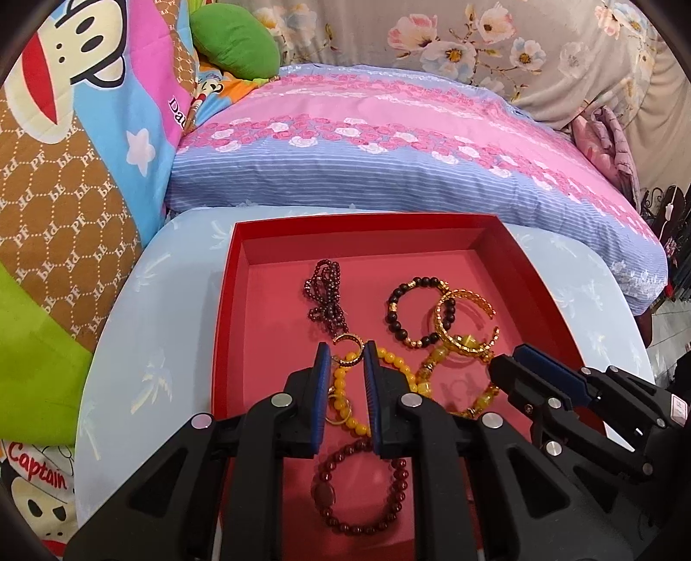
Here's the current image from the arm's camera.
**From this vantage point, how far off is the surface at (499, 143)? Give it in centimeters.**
42.1

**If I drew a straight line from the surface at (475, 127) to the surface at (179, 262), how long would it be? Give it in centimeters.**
59.6

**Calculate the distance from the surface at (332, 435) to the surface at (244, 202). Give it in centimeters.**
29.5

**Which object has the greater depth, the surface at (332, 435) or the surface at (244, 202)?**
surface at (244, 202)

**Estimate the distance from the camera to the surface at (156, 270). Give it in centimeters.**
21.7

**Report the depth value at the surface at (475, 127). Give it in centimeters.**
46.0

